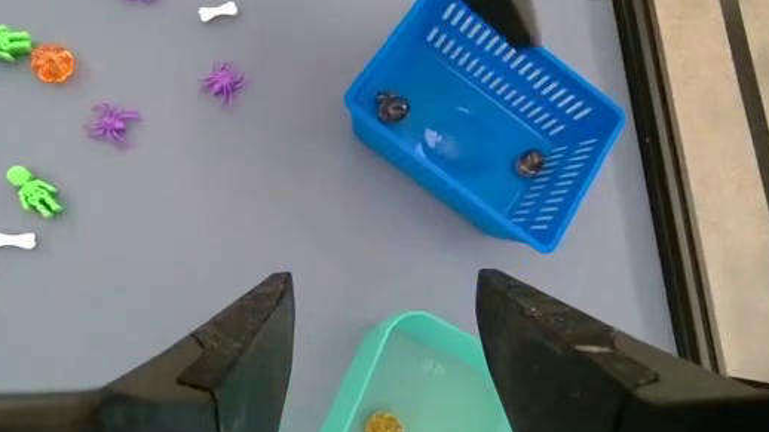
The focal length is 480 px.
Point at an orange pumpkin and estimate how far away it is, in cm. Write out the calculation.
Pixel: (51, 57)
Opposite edges: (52, 45), (52, 82)
Size in pixels = 82 - 45 = 37 px
Actual size ≈ 2.4 cm
Depth = focal length · actual size / size in pixels = 480 · 2.4 / 37 = 31.1 cm
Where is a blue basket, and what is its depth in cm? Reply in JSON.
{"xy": [504, 103], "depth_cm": 35.0}
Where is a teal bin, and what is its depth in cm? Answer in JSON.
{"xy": [417, 376], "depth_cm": 31.0}
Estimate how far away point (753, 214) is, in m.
1.411
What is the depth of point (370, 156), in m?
0.330
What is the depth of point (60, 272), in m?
0.281
